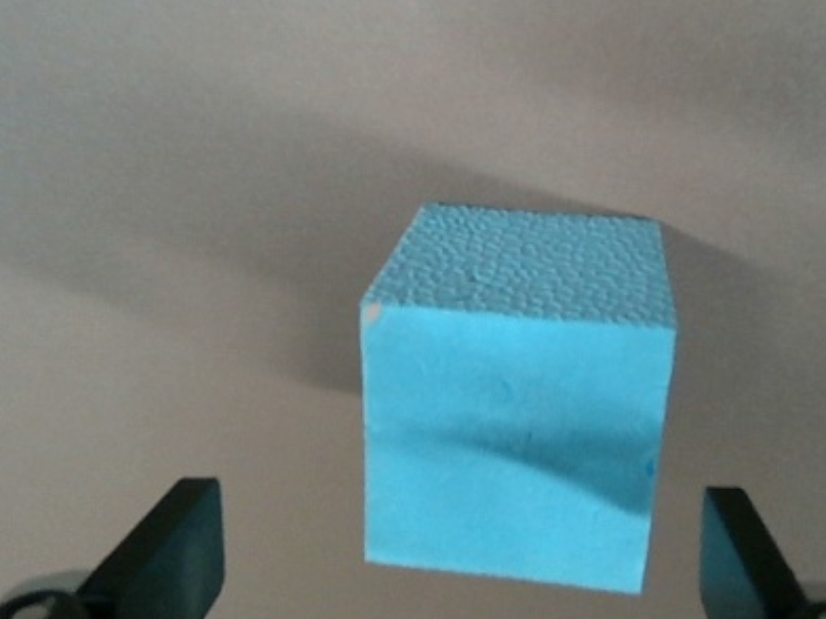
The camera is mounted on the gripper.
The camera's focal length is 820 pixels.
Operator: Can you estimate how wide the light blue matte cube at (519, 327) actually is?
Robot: about 0.058 metres
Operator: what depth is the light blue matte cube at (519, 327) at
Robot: about 0.151 metres
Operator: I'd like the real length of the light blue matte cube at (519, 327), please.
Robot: about 0.081 metres
